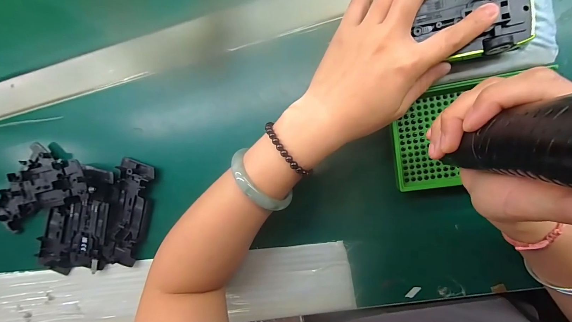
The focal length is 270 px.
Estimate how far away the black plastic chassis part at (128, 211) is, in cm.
31.9
